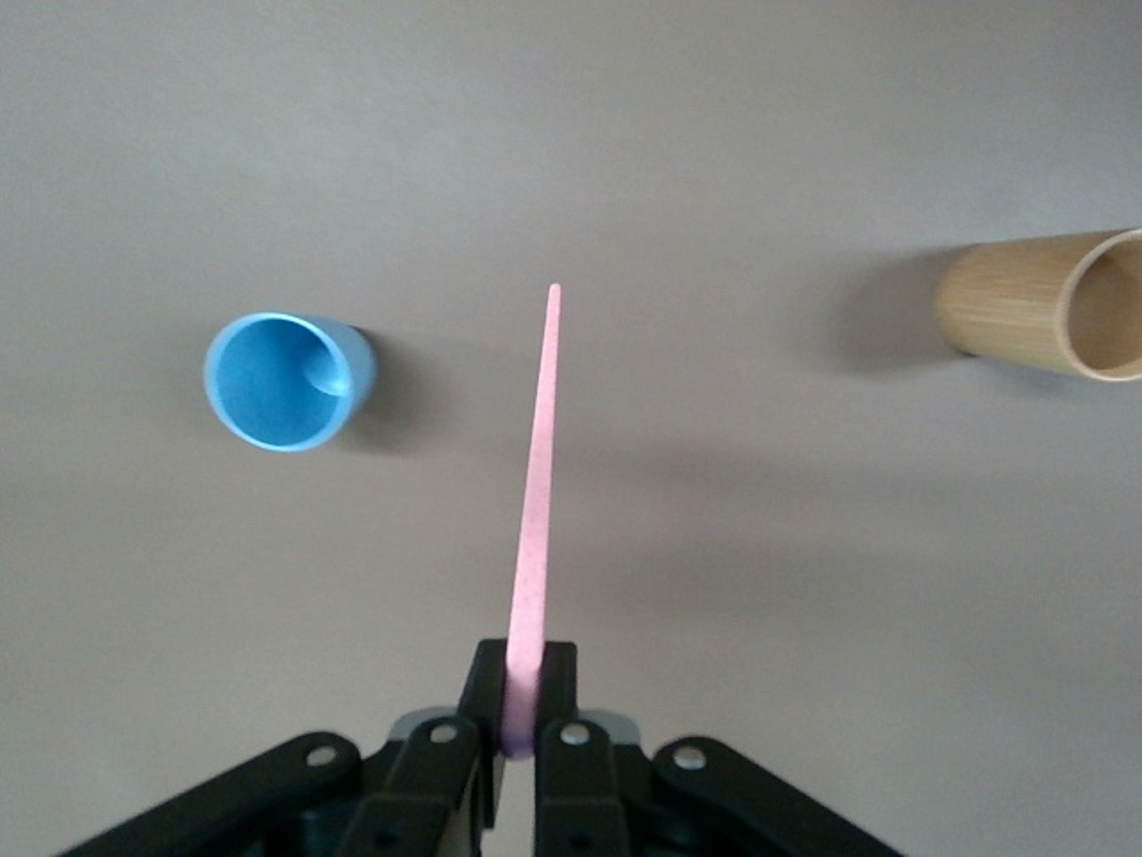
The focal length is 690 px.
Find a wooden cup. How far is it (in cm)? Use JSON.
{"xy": [1053, 304], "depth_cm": 37.6}
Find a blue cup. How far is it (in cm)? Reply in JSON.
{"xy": [288, 379], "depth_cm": 47.0}
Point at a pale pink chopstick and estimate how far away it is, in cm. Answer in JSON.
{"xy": [529, 597], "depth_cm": 15.1}
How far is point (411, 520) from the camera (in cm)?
51.7
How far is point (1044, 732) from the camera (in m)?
0.572
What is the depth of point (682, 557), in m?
0.529
